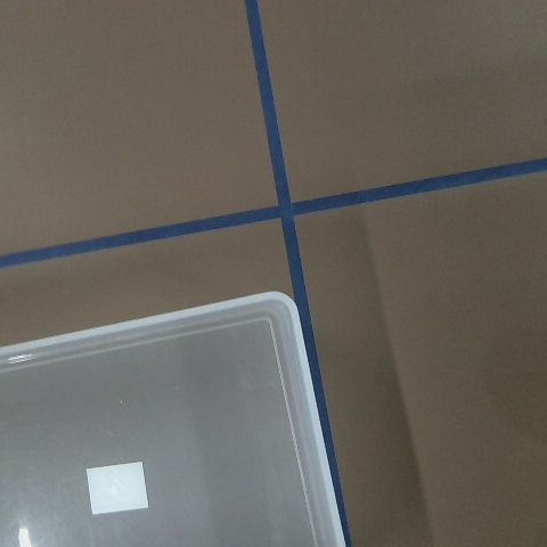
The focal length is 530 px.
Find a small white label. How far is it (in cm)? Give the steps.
Location: (117, 487)
Endpoints: (89, 492), (145, 484)
Apparent span = √((145 − 89)² + (492 − 484)²) = 57 px
Physical span ≈ 4.4 cm
Depth = focal length × physical span ÷ apparent span = 530 × 4.4 ÷ 57 = 40.9 cm
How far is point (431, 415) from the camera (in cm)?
39.4
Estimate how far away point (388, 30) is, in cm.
41.3
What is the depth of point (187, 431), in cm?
40.7
